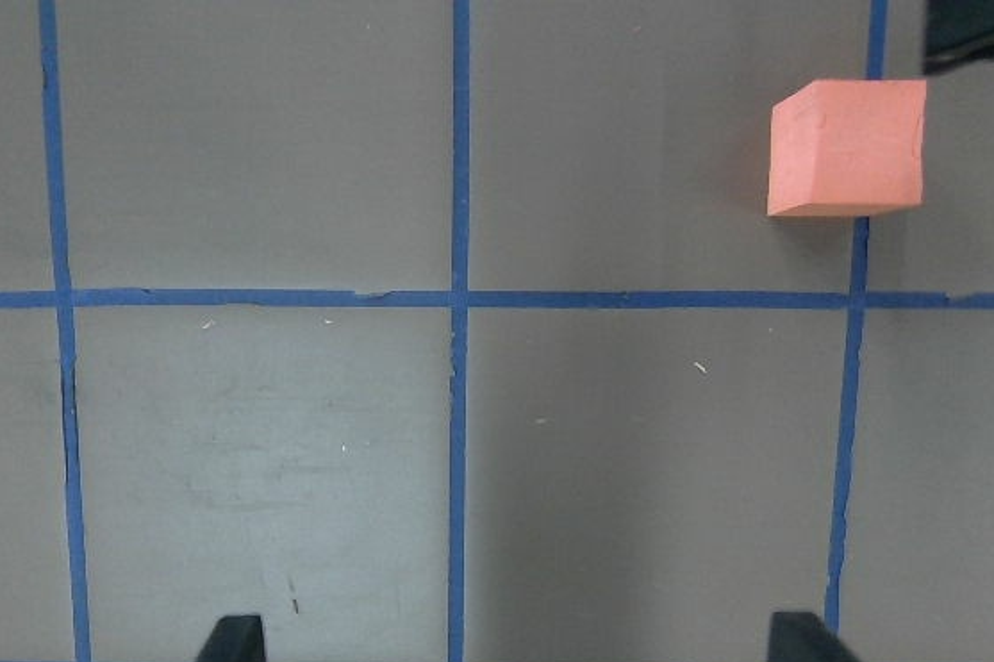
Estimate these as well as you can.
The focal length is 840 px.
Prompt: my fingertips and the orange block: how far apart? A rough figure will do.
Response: Measured from the fingertips, the orange block is 15 inches away.

